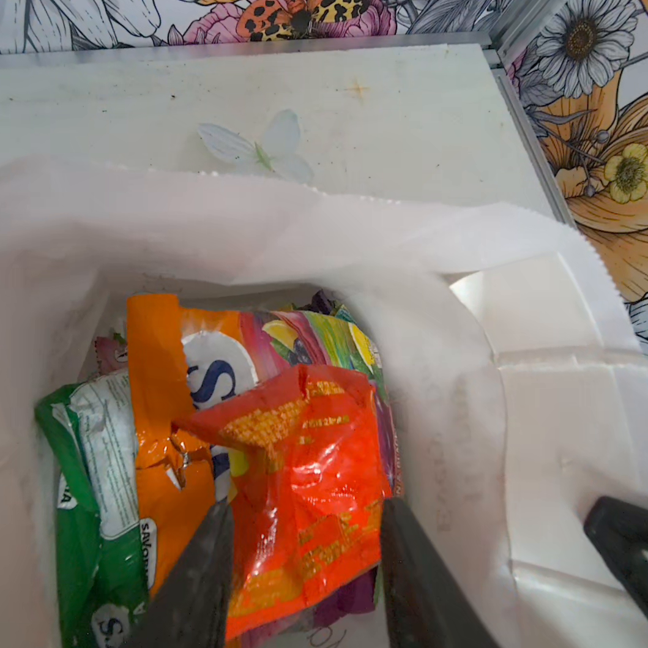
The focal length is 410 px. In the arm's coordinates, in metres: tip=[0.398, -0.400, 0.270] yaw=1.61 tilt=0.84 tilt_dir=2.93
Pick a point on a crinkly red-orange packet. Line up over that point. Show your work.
Crinkly red-orange packet: at (310, 477)
Where the gripper would land: (268, 504)
Offset right in the picture ≈ 0.015 m
Offset up in the picture ≈ 0.007 m
Picture right, in the arm's axes = (cos(yaw), sin(yaw)) = (cos(1.61), sin(1.61)) = (-0.039, 0.999)
Picture up, in the arm's axes = (-sin(yaw), cos(yaw)) = (-0.999, -0.039)
Move = offset right · picture right + offset up · picture up = 0.015 · (-0.039, 0.999) + 0.007 · (-0.999, -0.039) = (-0.008, 0.015) m
Goal = tip + move = (0.398, -0.400) + (-0.008, 0.015) = (0.390, -0.385) m
Distance to move = √((-0.008)² + 0.015²) = 0.017 m
Already lined up (within 0.02 m)? 0.017 < 0.02, so yes
